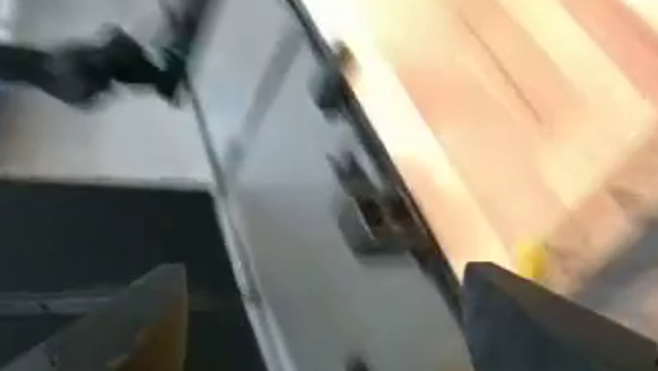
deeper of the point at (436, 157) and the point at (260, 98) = the point at (260, 98)
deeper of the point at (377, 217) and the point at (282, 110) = the point at (282, 110)
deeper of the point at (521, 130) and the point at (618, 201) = the point at (521, 130)
